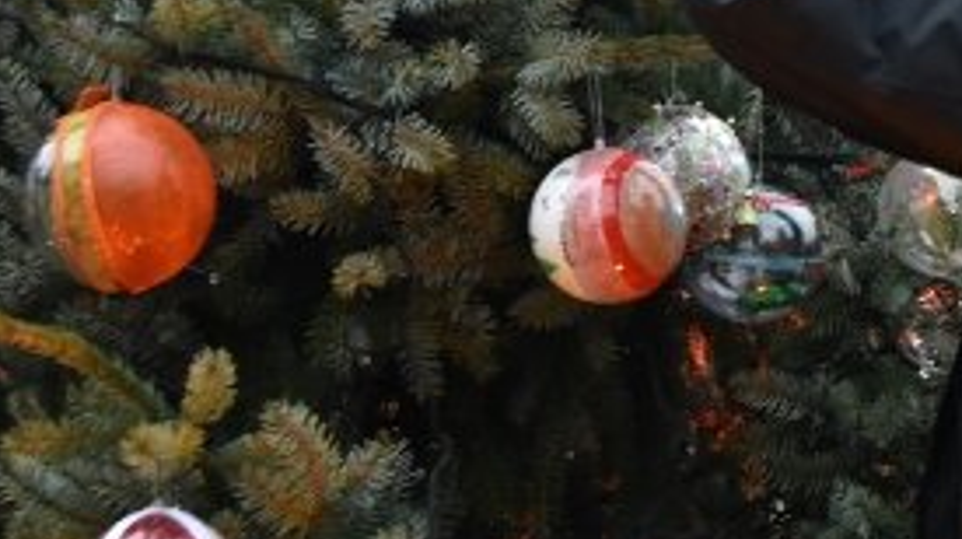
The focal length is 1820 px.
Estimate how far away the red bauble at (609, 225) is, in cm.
207.2
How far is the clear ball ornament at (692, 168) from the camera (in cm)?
228.3
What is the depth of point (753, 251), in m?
2.336
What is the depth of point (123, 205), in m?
1.967
